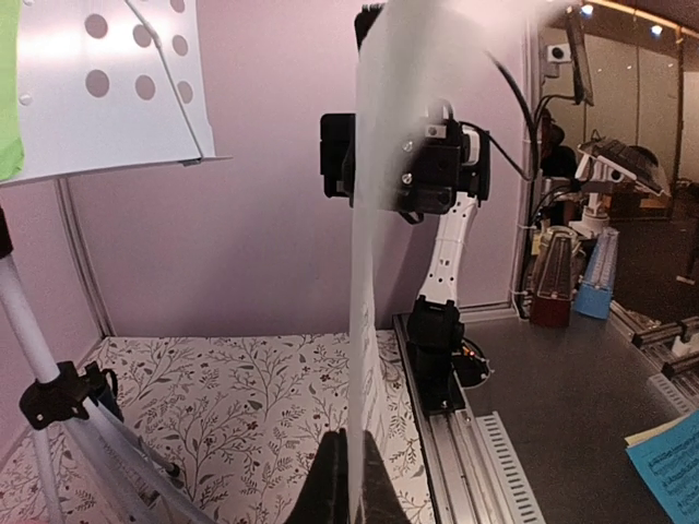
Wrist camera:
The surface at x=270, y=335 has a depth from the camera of 79.2 centimeters.
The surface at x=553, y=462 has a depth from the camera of 41.3 centimeters.
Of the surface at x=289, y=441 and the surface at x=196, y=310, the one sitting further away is the surface at x=196, y=310.
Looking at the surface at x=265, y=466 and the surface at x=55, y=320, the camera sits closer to the surface at x=265, y=466.
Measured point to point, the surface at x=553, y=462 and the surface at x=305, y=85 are 74.9 centimeters apart.
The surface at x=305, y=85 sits 64.6 centimeters from the camera.
